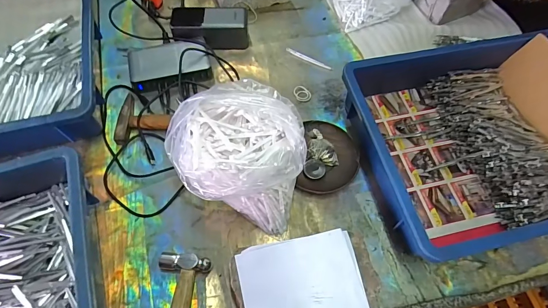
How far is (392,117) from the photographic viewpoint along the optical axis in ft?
1.684

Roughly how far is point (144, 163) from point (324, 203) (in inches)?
10.37

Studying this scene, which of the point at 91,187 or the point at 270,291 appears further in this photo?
the point at 91,187

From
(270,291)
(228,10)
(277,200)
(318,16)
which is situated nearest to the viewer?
(270,291)

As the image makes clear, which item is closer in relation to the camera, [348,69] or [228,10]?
[348,69]

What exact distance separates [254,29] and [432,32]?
324 millimetres

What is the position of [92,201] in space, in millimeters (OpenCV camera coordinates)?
(-237, 63, 422)

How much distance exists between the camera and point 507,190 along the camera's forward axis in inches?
16.58

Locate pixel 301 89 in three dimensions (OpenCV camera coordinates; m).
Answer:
(0.047, -0.107, 0.539)

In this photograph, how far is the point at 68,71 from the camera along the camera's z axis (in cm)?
50.6

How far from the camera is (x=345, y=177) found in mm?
458

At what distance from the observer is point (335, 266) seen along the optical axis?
0.372 meters

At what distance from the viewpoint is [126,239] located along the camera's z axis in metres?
0.416

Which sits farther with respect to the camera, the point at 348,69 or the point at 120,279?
the point at 348,69

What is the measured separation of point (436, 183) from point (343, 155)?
0.135 metres

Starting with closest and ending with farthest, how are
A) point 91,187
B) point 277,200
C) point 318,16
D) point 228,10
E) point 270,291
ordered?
point 270,291, point 277,200, point 91,187, point 228,10, point 318,16

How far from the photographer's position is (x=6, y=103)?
0.460 meters

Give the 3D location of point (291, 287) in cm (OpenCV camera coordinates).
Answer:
(1.9, 14.7, 35.6)

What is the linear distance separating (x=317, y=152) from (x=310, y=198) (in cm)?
6.8

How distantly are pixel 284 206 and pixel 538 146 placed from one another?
1.215 feet

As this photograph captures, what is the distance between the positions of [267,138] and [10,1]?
0.625m

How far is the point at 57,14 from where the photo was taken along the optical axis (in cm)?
60.2

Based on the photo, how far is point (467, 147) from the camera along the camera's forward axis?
1.557ft
